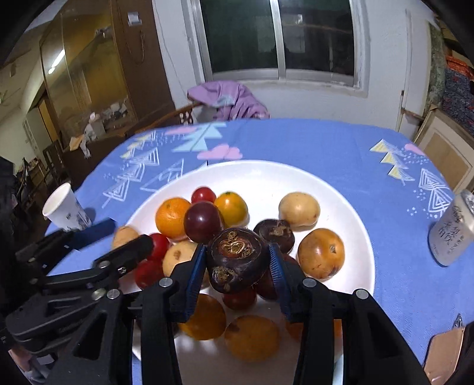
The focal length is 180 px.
Question: Does a 10 cm opening suffice to grasp the dark brown fruit at pixel 237,258 across its width? Return a boolean.
Answer: True

Question: distance the dark brown fruit at pixel 237,258 and the white oval plate at pixel 260,182
Answer: 13.7 cm

Question: I'd like to know which is nearer the camera: the dark brown fruit at pixel 237,258 or the white oval plate at pixel 260,182.
Answer: The dark brown fruit

